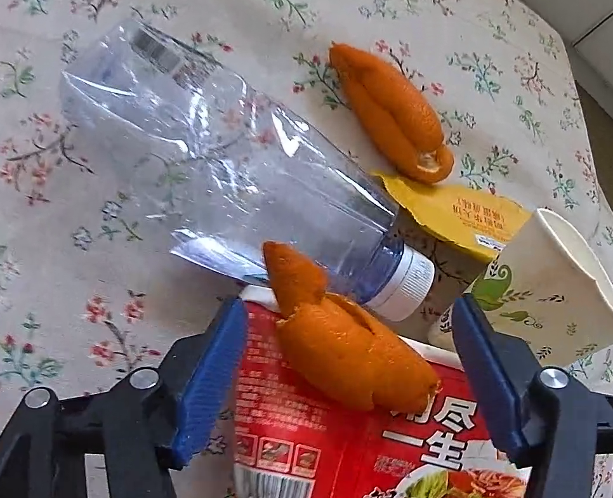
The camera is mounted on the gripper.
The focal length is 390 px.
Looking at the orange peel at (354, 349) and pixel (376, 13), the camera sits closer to the orange peel at (354, 349).
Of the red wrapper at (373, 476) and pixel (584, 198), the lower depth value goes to the red wrapper at (373, 476).
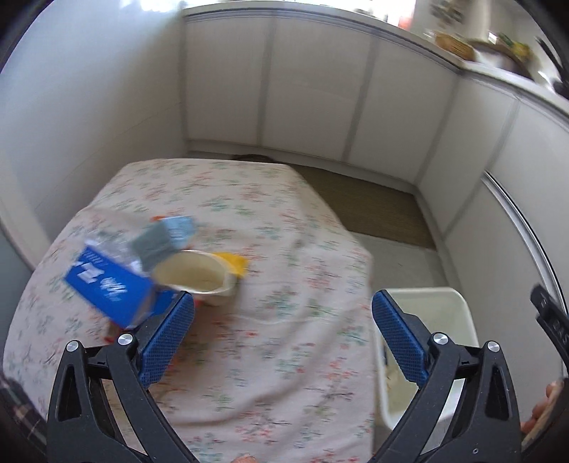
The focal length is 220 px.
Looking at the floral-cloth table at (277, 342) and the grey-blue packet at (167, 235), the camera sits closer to the grey-blue packet.
